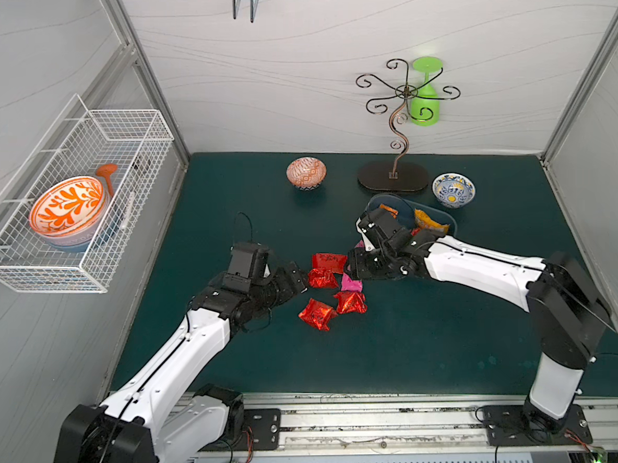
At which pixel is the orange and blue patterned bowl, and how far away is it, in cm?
(306, 172), 117.7 cm
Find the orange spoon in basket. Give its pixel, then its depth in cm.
(108, 169), 76.0 cm
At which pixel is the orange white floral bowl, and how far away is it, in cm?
(68, 212), 65.3 cm
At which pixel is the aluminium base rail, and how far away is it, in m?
(382, 421), 0.764 m
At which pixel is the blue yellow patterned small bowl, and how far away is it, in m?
(456, 190), 1.135 m
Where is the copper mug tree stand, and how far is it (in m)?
(392, 176), 1.171 m
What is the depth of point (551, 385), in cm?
58.9
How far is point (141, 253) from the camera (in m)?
1.038
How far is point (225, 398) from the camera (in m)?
0.654
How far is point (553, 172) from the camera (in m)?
1.272
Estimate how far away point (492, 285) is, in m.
0.544
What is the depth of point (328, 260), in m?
0.987
